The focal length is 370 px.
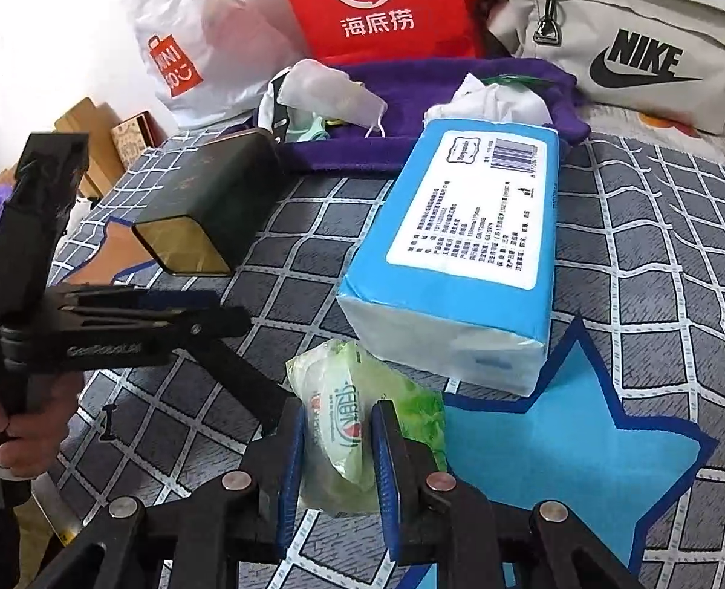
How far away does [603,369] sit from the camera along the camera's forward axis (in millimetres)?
156

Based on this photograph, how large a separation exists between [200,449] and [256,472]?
5.22 inches

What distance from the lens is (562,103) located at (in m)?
0.269

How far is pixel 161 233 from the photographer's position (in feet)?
0.804

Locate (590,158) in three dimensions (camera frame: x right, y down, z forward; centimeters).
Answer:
(19.4, -11.7, 25.8)

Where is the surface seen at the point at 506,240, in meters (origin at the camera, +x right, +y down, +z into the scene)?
(0.061, -0.023, 0.149)

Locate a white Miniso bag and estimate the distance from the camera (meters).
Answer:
[187, 43], 0.368 meters

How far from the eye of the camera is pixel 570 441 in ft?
0.458

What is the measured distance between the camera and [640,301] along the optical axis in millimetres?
167

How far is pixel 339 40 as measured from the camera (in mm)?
409

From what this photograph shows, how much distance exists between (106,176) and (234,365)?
947 mm

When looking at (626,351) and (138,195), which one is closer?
(626,351)

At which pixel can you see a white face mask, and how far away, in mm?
[332, 92], 322 mm

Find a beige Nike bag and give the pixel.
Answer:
(628,43)

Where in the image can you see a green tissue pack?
(362, 418)

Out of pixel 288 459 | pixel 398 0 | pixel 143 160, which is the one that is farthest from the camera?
pixel 143 160

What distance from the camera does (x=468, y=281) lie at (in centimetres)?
14.2

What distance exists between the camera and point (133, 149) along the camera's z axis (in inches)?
31.26

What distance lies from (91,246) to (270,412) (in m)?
0.366

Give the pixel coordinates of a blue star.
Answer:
(562,449)

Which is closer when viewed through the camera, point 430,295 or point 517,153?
point 430,295
